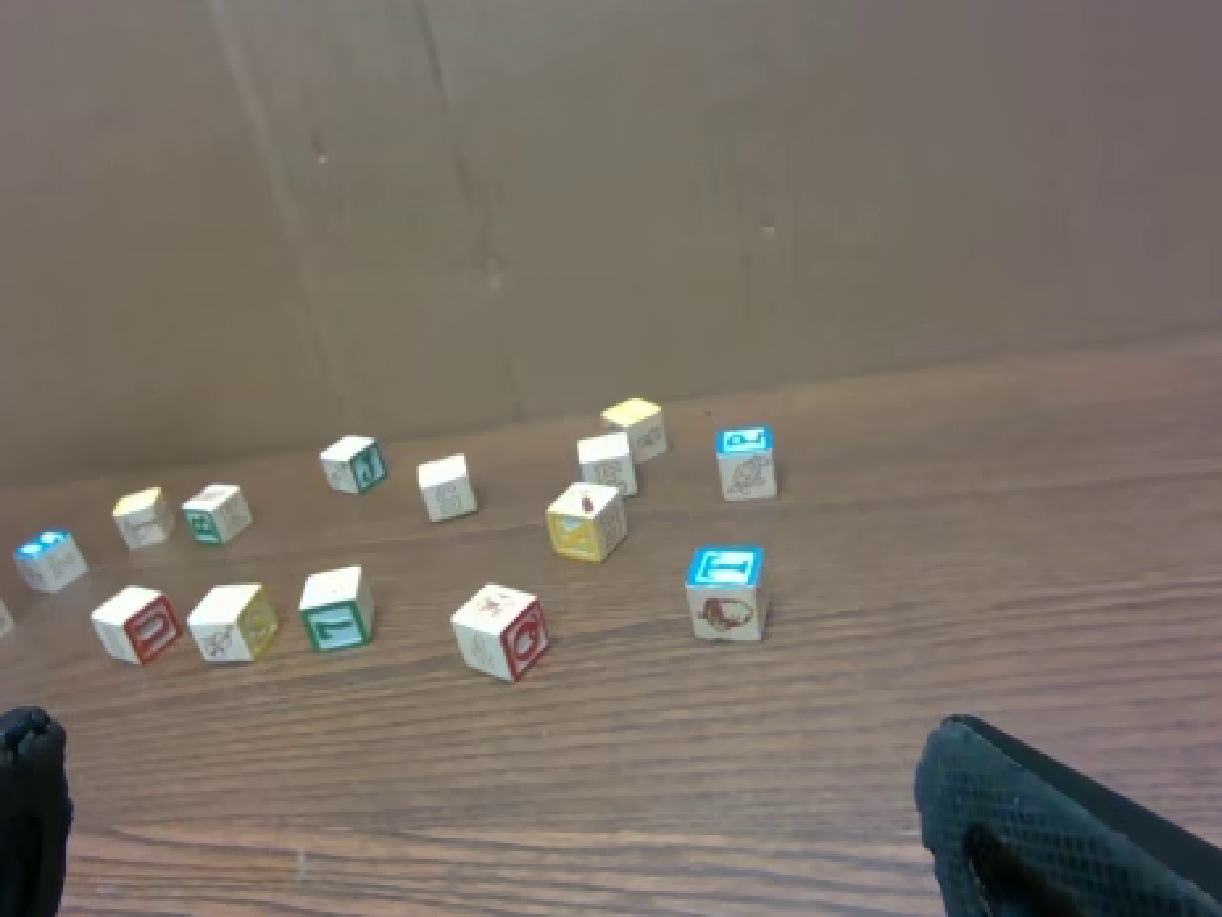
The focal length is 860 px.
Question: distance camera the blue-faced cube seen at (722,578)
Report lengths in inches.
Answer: Approx. 14.8 inches.

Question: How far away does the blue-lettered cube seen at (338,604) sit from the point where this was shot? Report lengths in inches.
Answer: Approx. 17.1 inches.

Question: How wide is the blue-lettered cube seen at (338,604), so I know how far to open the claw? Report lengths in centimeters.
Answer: Approx. 3.7 centimeters.

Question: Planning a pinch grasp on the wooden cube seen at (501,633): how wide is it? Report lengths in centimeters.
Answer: Approx. 4.5 centimeters.

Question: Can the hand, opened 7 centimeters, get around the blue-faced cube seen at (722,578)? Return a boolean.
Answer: True

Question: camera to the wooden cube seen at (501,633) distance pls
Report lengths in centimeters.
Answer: Approx. 38.1 centimeters.

